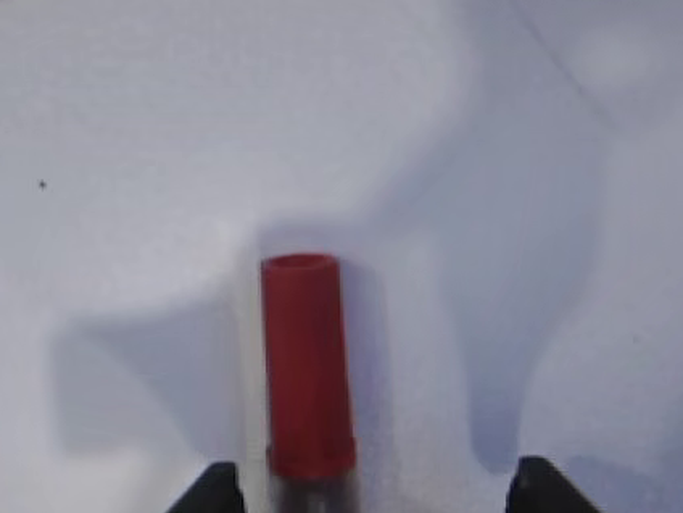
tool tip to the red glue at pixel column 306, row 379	19 mm
